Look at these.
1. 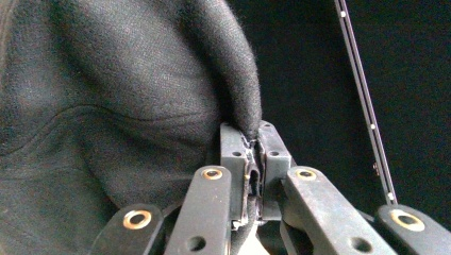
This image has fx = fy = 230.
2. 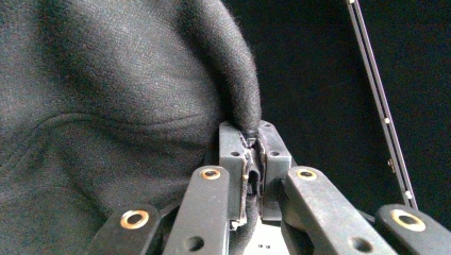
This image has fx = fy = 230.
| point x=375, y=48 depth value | 94 cm |
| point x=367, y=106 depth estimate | 102 cm |
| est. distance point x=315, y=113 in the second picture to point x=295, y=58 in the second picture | 28 cm |
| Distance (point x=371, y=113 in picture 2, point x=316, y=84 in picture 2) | 27 cm |
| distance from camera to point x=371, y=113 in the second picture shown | 102 cm |
